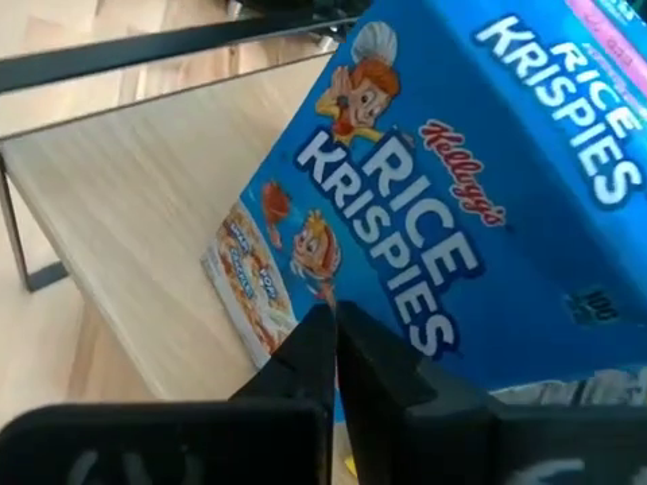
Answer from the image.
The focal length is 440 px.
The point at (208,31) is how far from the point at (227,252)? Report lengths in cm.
8.6 centimeters
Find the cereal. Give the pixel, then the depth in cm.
(495,201), 8.0 centimeters
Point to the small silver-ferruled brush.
The camera can't see the small silver-ferruled brush from here.
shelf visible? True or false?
true
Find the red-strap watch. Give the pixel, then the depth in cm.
The camera can't see the red-strap watch from here.
